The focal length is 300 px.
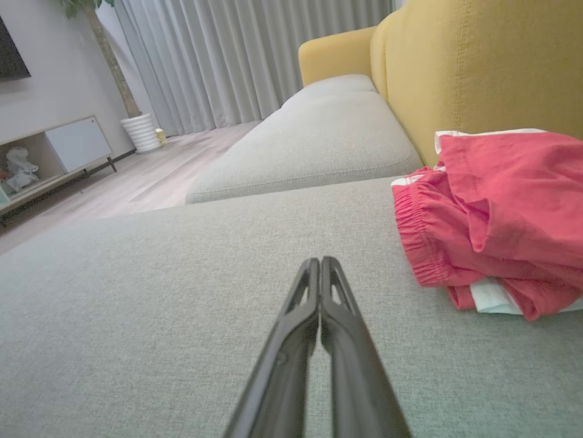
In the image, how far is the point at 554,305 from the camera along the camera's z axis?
0.505 ft

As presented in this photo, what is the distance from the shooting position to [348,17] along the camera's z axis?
126.95 inches

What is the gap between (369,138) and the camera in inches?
27.74

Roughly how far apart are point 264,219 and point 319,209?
68 mm

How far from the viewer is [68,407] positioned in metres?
0.20

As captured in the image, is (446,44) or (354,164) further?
(354,164)

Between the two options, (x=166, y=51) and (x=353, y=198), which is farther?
(x=166, y=51)

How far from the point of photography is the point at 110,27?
11.399ft

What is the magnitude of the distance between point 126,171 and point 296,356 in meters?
3.08

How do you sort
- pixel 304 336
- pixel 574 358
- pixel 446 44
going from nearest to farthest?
1. pixel 304 336
2. pixel 574 358
3. pixel 446 44

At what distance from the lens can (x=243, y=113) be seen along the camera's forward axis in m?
3.85

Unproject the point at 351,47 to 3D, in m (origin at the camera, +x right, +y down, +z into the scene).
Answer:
(0.499, -1.406, 2.522)

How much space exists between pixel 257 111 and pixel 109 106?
1.56m

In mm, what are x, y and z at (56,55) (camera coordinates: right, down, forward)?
(-2044, -1417, 2795)

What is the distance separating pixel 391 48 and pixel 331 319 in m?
1.32

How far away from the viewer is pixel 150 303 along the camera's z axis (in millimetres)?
273

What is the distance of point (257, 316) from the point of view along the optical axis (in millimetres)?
225

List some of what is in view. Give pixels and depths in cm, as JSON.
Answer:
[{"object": "pale curtains", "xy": [243, 54], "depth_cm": 356.1}]
